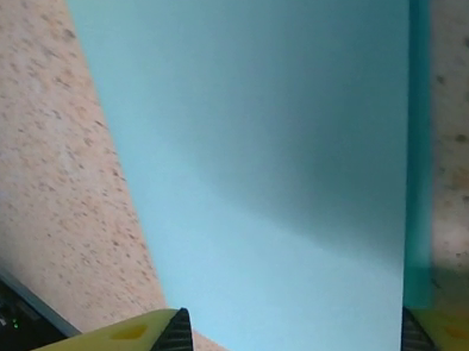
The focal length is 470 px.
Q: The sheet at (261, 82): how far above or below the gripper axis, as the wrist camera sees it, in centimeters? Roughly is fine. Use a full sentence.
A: Aligning the fingers with the sheet at (261, 82), as seen in the wrist camera, takes a vertical move of 4cm up.
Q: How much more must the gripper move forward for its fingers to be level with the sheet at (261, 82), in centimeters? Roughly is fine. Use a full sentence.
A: The gripper's remaining advance to be level with the sheet at (261, 82) is 2cm.
